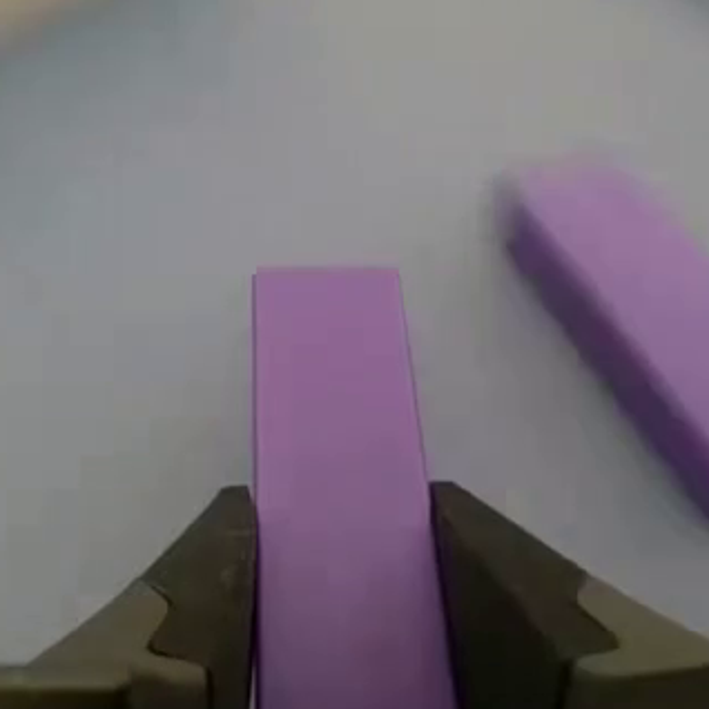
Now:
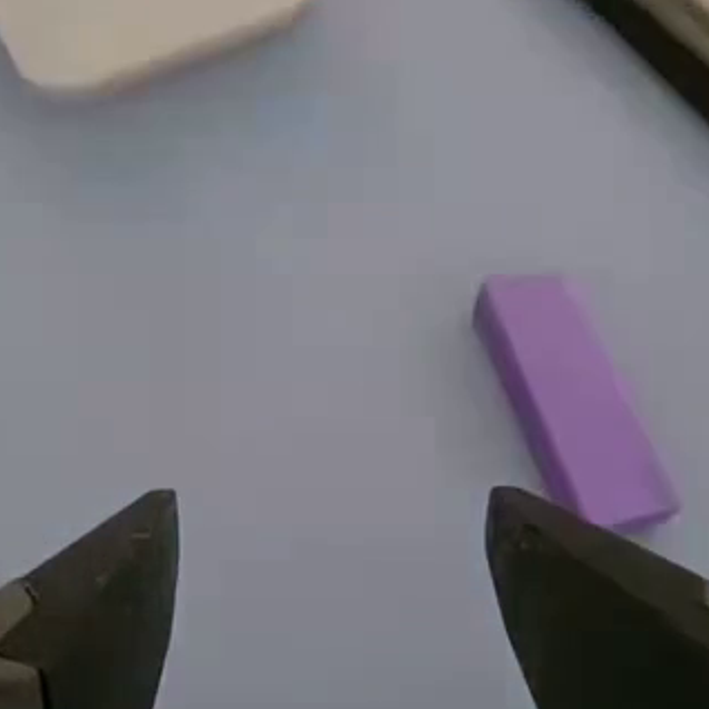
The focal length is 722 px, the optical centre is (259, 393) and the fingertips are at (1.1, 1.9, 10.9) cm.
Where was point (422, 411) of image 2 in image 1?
[452, 366]
